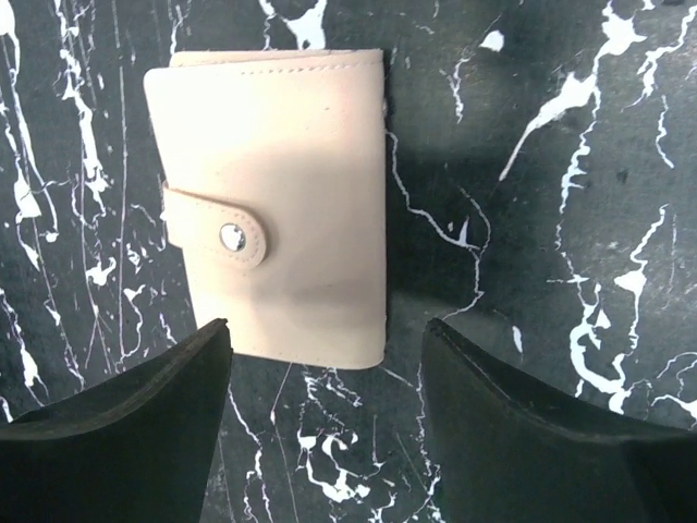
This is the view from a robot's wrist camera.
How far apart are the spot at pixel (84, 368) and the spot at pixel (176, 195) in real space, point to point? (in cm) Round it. 15 cm
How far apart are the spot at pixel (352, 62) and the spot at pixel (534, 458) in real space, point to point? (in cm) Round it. 11 cm
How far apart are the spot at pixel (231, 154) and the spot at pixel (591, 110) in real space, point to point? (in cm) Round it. 11 cm
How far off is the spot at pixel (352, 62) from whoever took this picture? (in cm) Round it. 13 cm
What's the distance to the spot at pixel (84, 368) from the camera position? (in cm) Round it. 25 cm
